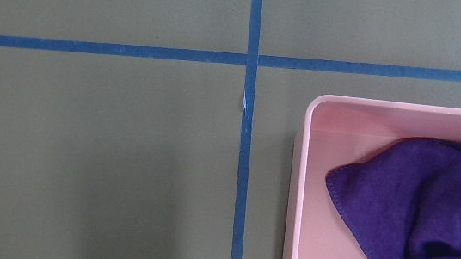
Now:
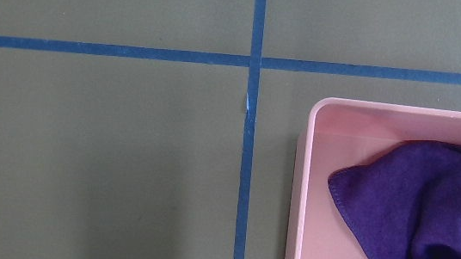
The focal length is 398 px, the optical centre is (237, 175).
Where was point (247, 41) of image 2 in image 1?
[244, 39]
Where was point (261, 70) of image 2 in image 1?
[258, 68]
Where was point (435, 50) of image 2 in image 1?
[432, 47]
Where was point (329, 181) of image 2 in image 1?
[327, 178]
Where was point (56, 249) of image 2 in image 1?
[53, 248]
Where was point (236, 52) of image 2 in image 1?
[232, 50]
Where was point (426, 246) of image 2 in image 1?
[423, 243]
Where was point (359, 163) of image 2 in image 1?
[357, 160]
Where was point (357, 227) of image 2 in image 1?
[355, 224]
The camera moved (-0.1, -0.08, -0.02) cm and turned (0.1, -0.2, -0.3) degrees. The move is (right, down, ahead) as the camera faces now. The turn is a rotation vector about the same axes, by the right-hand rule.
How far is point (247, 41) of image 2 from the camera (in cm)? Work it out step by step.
In image 1: (244, 39)
Lens distortion: small
With the camera's turn undone = (244, 39) rotated by (-0.1, 0.2, 0.3) degrees = (246, 40)
Parallax in x = 246 − 247 = -1 px, too small to triangulate
Depth ≈ 35.7 cm
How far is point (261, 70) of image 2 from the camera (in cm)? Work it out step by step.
In image 1: (258, 68)
Lens distortion: small
With the camera's turn undone = (258, 68) rotated by (-0.1, 0.2, 0.3) degrees = (260, 69)
Parallax in x = 260 − 261 = -1 px, too small to triangulate
Depth ≈ 35.7 cm
